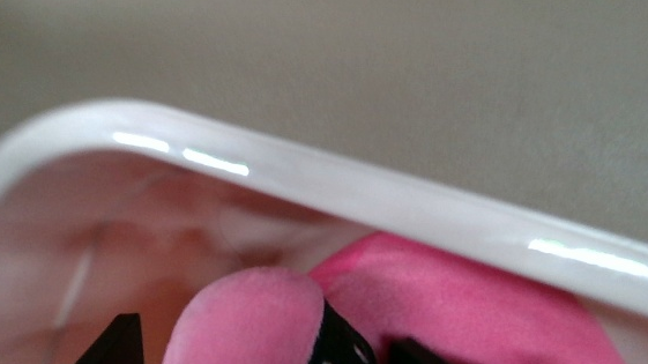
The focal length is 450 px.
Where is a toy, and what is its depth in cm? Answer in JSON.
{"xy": [241, 340], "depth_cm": 12.1}
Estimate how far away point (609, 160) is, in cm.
21.5
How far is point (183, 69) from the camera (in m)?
0.277
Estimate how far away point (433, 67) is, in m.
0.239
